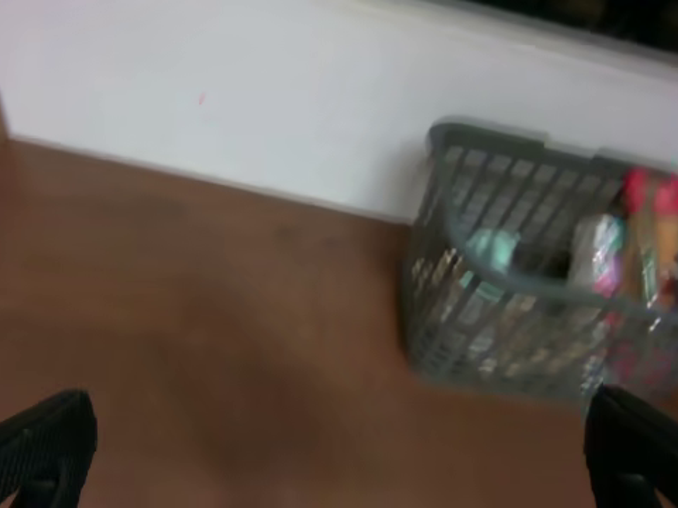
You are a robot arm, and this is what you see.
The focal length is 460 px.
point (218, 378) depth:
0.593 metres.
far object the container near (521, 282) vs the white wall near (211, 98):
The white wall.
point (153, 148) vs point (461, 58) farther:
Point (153, 148).
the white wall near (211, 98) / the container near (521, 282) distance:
0.569 metres.
